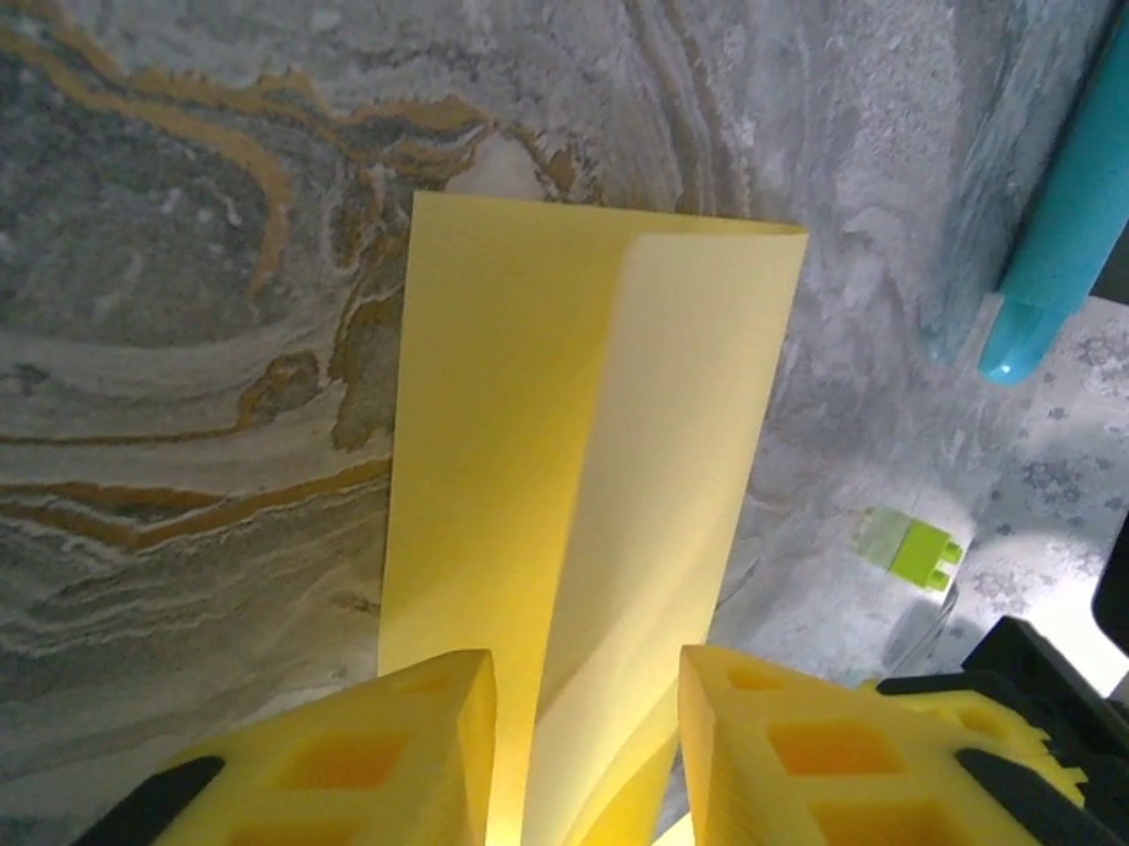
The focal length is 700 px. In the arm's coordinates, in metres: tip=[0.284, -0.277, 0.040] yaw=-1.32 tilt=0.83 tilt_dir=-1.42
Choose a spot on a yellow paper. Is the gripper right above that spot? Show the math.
Yellow paper: at (597, 344)
Spot straight below the gripper: (478, 605)
Error right in the image ≈ 0.025 m
Error up in the image ≈ 0.035 m
Image right, in the arm's axes = (cos(yaw), sin(yaw)) = (cos(-1.32), sin(-1.32)) = (0.248, -0.969)
Image up, in the arm's axes = (-sin(yaw), cos(yaw)) = (0.969, 0.248)
Move = error right * image right + error up * image up = 0.025 * (0.248, -0.969) + 0.035 * (0.969, 0.248) = (0.040, -0.016) m
Goal = tip + move = (0.284, -0.277) + (0.040, -0.016) = (0.324, -0.293) m
Length of the move = sqrt(0.040^2 + (-0.016)^2) = 0.043 m
Lined up (within 0.02 m)? 0.043 >= 0.02, so no
